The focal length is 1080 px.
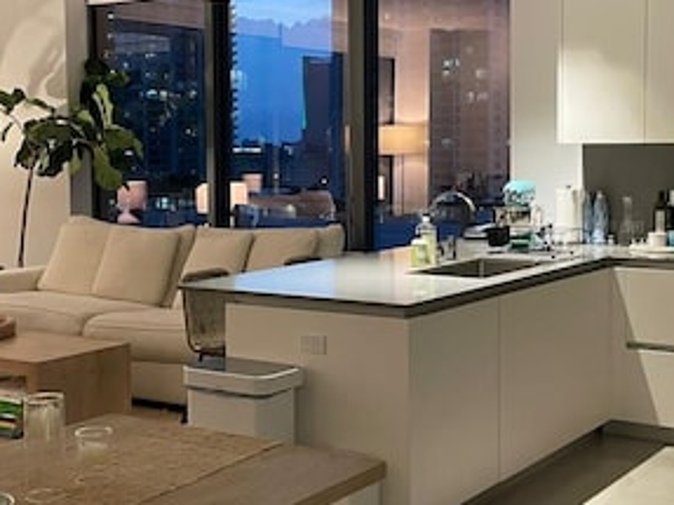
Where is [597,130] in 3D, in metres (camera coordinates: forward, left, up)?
(5.61, -1.36, 0.64)

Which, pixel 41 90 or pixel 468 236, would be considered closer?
pixel 468 236

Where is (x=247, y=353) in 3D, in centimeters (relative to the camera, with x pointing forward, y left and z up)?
(411, 34, -38)

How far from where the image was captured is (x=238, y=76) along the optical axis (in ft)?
25.0

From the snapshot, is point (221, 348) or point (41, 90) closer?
point (221, 348)

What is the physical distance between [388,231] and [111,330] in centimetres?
192

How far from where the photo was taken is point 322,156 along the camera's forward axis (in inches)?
281

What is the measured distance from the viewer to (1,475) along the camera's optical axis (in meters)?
2.22

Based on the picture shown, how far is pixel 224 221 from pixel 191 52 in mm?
1254

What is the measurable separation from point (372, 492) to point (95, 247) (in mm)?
3769

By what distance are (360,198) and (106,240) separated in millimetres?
1667

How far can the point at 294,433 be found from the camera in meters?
3.94

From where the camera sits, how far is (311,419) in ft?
12.9

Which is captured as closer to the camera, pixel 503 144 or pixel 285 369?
pixel 285 369

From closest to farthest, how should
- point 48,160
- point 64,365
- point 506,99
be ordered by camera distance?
point 64,365
point 506,99
point 48,160

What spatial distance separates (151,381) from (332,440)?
86.6 inches

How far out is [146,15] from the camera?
7959 mm

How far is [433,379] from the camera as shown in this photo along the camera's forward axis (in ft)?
12.6

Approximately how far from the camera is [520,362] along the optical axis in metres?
4.44

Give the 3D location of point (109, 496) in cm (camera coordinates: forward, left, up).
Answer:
(208, 43, -46)

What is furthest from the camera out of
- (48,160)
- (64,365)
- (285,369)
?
(48,160)

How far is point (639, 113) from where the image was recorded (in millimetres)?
5456

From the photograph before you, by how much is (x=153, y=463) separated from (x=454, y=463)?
195 cm
